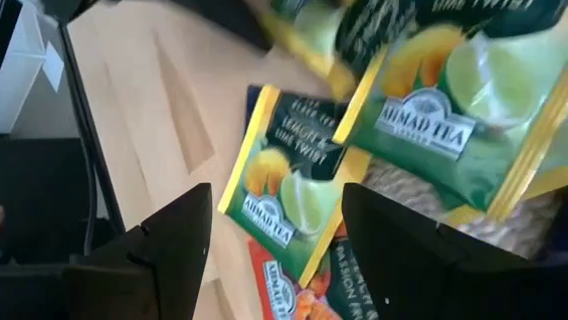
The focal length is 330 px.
fingertips to the yellow-green lemon tea sachet seen at 294,169, forward component along the gripper's pointing direction only? Tell me briefly. -> Close to 4.6 cm.
State the lateral offset of the yellow-green lemon tea sachet seen at 294,169 with respect to the gripper tips. Tell me briefly. -> Something like 1.0 cm to the right.
